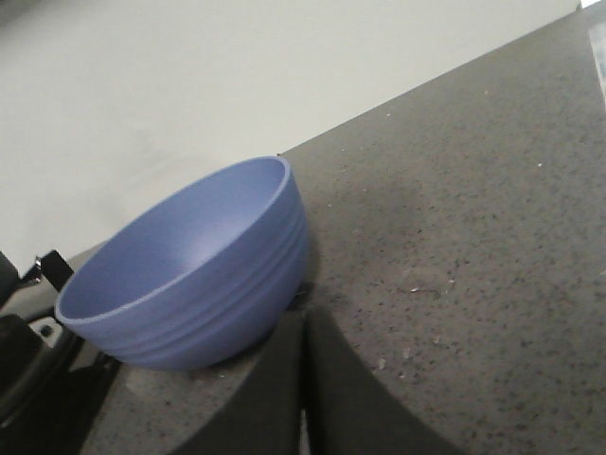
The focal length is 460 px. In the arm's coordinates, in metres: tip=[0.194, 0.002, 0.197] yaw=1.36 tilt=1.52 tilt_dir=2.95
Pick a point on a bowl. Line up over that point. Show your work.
Bowl: at (190, 279)
Where the gripper would land: below the picture
Gap right in the picture ≈ -0.056 m
Gap up in the picture ≈ 0.078 m
Picture right, in the arm's axes = (cos(yaw), sin(yaw)) = (cos(1.36), sin(1.36)) = (0.209, 0.978)
Picture up, in the arm's axes = (-sin(yaw), cos(yaw)) = (-0.978, 0.209)
Move = gap right × picture right + gap up × picture up = -0.056 × (0.209, 0.978) + 0.078 × (-0.978, 0.209) = (-0.088, -0.038) m
Target = tip + move = (0.194, 0.002) + (-0.088, -0.038) = (0.106, -0.036) m
Length of the move = √((-0.088)² + (-0.038)²) = 0.096 m
Lined up to begin with (within 0.02 m)? 0.096 ≥ 0.02, so no
